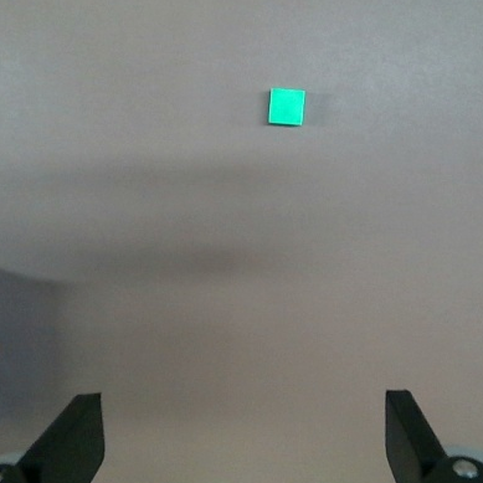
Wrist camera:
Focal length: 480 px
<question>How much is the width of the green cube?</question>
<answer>Approx. 1.6 inches</answer>
